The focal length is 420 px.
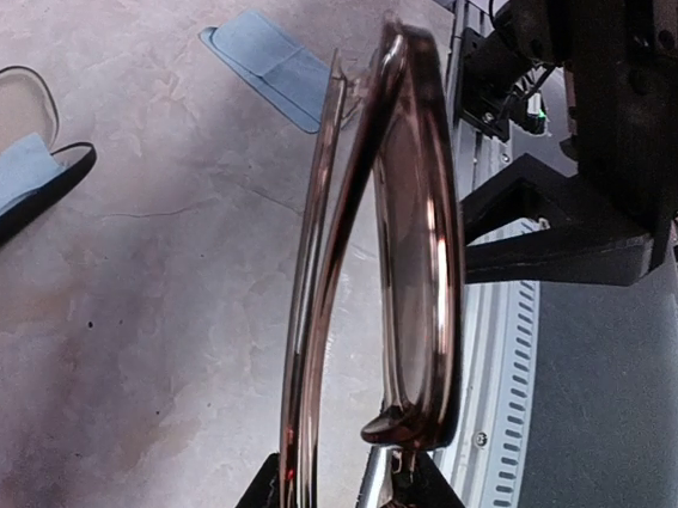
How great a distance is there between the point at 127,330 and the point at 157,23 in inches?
9.87

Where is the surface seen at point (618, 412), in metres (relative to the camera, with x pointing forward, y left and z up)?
(0.347, -0.288, -0.163)

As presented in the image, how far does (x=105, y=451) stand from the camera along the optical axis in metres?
0.175

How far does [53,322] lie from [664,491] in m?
0.619

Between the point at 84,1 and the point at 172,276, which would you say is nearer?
the point at 172,276

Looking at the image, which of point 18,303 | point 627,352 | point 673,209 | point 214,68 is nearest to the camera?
point 673,209

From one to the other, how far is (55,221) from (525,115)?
0.496m

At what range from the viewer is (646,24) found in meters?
0.081

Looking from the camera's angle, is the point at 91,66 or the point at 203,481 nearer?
the point at 203,481

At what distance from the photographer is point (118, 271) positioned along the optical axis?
21.4 centimetres

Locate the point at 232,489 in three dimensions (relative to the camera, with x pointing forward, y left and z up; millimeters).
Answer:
(194, 56, -124)

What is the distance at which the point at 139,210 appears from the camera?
23.2 cm

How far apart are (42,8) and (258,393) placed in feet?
1.144

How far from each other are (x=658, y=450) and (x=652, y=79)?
1.608 feet

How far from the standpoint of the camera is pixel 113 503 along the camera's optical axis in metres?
0.165

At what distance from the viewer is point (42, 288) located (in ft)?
0.624

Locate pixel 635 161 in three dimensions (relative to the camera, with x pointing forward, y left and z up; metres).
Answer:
(0.107, -0.092, 0.029)

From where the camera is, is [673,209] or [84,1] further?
[84,1]

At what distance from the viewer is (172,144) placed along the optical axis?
0.258 metres

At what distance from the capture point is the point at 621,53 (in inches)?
3.65

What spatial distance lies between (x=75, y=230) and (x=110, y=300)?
0.048 metres

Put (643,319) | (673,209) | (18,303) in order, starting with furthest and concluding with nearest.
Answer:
(643,319) → (18,303) → (673,209)

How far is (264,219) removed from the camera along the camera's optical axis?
0.875 ft
